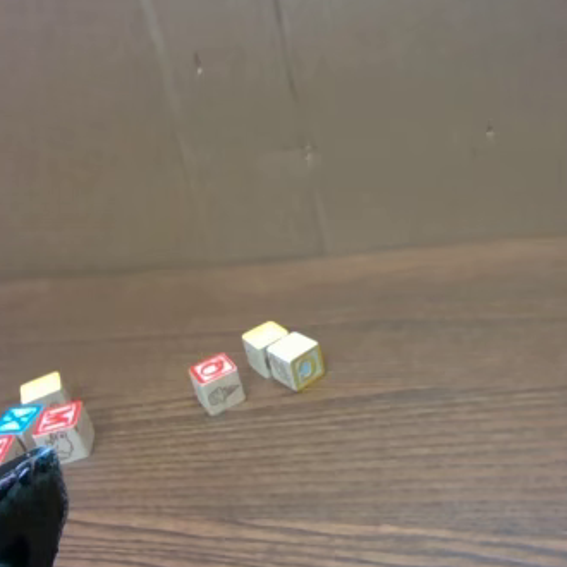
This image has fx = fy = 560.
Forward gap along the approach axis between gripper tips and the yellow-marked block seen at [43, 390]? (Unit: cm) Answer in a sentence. In the gripper's forward direction, the gap from the tips to the yellow-marked block seen at [43, 390] measures 28.6 cm.
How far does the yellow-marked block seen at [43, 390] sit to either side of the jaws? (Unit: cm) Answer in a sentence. The left-right offset of the yellow-marked block seen at [43, 390] with respect to the end effector is 22.8 cm left.
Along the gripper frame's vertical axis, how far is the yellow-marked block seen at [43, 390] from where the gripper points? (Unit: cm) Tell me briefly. You'd move 19.4 cm down.
